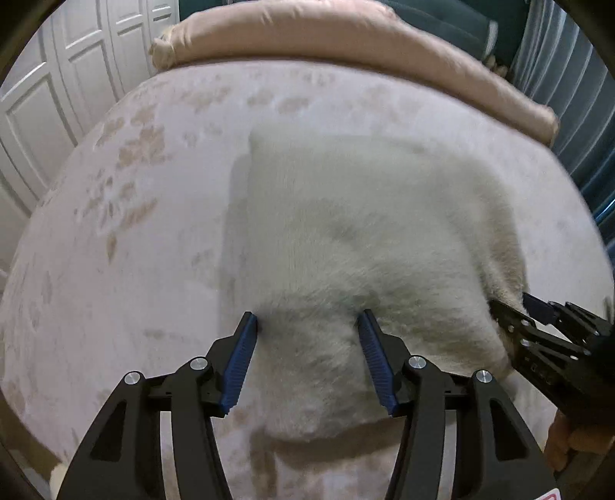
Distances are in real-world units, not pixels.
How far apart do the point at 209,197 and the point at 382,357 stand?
0.21 metres

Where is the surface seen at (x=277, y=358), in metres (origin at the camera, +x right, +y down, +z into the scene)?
(-0.016, 0.049, 0.109)

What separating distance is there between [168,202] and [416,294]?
0.23 m

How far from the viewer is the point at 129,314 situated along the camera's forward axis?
0.15m

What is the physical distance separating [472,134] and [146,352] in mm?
653

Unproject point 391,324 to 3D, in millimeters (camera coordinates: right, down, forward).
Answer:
(43, 34, 118)

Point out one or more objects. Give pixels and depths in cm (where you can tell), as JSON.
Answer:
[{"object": "pale pink sheet", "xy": [154, 231], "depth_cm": 19.0}, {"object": "white fluffy garment", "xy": [365, 215], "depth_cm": 13.6}, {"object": "peach rolled duvet", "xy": [346, 42]}, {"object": "teal curtain", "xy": [569, 96]}]

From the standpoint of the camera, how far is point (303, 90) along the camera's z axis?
36.4 cm

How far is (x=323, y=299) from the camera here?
11.1 centimetres

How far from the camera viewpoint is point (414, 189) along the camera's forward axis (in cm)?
15.7

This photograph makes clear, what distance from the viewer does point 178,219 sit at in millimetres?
199

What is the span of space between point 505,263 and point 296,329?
0.571 feet

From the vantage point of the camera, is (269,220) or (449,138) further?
(449,138)

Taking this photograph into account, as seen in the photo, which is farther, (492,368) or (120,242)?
(120,242)

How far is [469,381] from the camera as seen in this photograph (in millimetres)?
63

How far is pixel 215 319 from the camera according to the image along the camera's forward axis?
0.530 feet

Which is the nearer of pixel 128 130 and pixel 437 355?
pixel 437 355

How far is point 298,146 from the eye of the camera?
165mm
